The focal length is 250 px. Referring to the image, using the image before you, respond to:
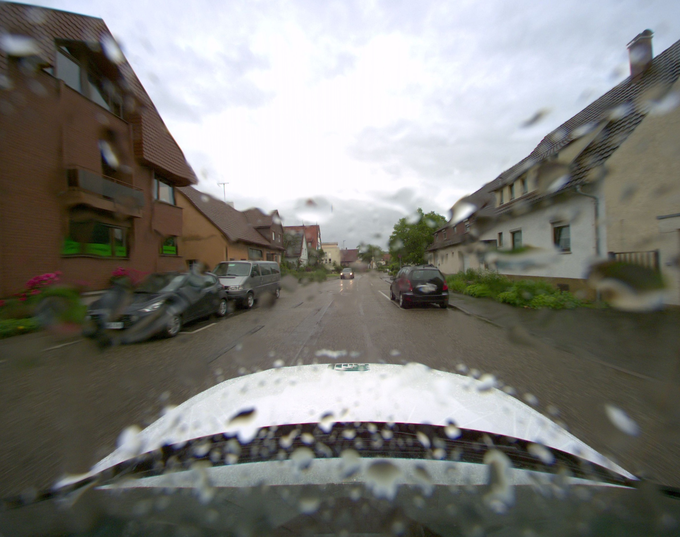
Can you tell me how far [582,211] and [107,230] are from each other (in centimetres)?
1910

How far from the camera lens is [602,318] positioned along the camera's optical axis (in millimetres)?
6392

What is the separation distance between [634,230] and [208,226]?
2255cm

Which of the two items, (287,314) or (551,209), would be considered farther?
(551,209)

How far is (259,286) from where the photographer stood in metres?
10.8

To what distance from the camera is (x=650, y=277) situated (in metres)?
7.12

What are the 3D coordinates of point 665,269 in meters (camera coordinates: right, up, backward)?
(8.45, -0.07, -6.71)

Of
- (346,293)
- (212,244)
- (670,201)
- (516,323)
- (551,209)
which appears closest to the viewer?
(516,323)

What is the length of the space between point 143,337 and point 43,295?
4.52 metres

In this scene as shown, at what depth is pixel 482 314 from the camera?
799 cm

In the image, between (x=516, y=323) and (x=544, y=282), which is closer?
(x=516, y=323)

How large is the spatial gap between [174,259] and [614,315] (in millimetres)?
18020

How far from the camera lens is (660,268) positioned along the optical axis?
6.83 metres

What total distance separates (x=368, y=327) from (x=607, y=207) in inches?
347

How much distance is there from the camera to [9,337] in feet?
19.2

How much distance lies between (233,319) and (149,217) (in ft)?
28.2

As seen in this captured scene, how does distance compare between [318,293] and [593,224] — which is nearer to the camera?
[593,224]

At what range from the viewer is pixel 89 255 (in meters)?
9.69

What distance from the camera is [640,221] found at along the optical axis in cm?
821

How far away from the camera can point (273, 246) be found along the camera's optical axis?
1154 inches

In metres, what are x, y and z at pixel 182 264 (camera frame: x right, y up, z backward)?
(-9.29, 0.16, -14.54)

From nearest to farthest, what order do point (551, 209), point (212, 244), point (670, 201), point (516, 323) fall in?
point (516, 323) → point (670, 201) → point (551, 209) → point (212, 244)

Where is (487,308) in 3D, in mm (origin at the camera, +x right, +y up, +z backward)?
(4952, -1411, -8832)
